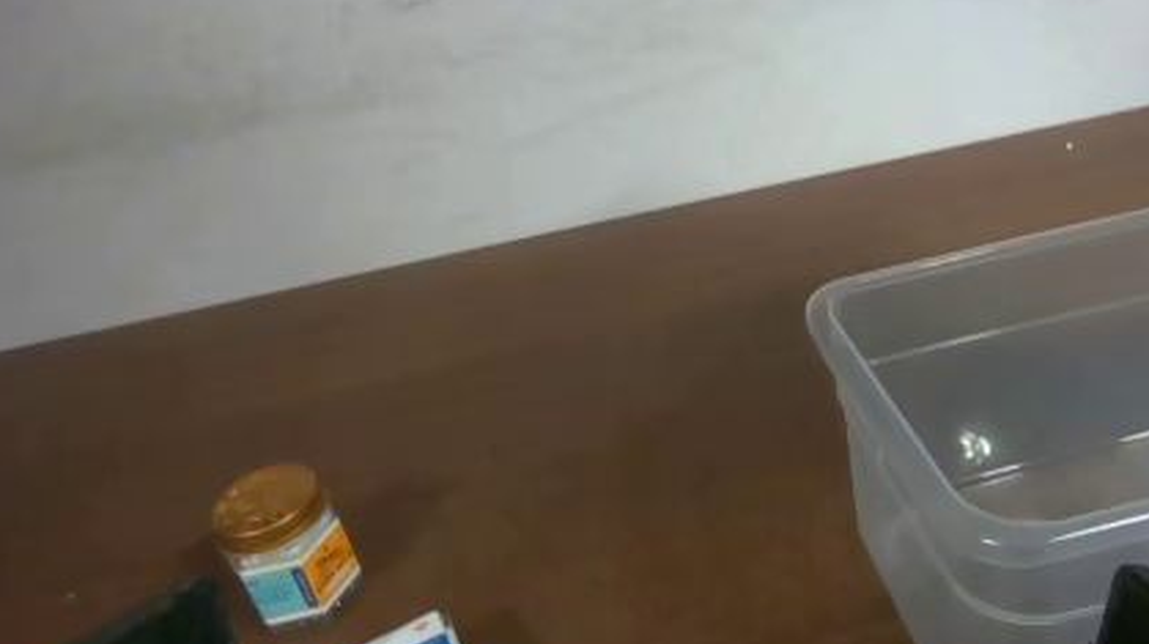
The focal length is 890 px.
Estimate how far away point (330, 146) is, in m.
0.56
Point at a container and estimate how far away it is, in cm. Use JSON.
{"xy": [1095, 371], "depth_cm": 33.5}
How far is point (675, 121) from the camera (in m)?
0.60
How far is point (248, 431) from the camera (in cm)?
45.7
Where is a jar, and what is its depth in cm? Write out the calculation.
Location: (278, 530)
Edge pixels: (250, 474), (321, 616)
Span in the image = sqrt((321 - 250)**2 + (616 - 474)**2) = 159 px
Real span ~ 5.9 cm
Distance = focal length * real span / span in the image = 890 * 5.9 / 159 = 33.0 cm
